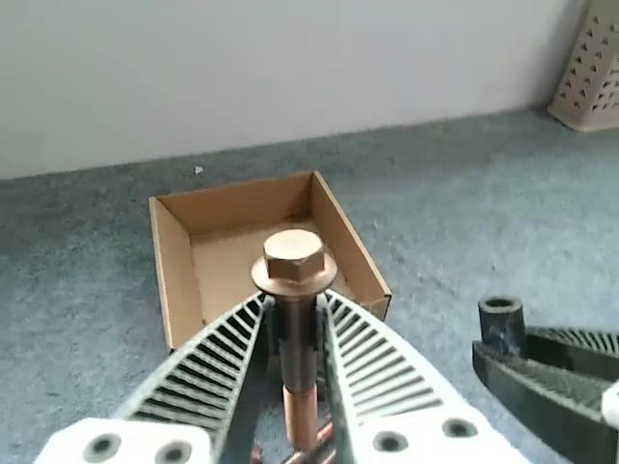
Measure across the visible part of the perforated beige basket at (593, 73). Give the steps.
Physical span ≈ 13.3 cm
Edges: (583, 24), (583, 130)
Apparent span = 130 - 24 = 106 px
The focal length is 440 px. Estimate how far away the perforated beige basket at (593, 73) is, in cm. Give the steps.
Depth = focal length · physical span / apparent span = 440 · 13.3 / 106 = 55.2 cm
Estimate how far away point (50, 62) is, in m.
0.39
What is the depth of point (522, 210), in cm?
46.3
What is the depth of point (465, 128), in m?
0.58
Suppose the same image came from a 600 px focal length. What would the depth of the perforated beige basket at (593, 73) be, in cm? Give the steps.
Depth = focal length · physical span / apparent span = 600 · 13.3 / 106 = 75.3 cm
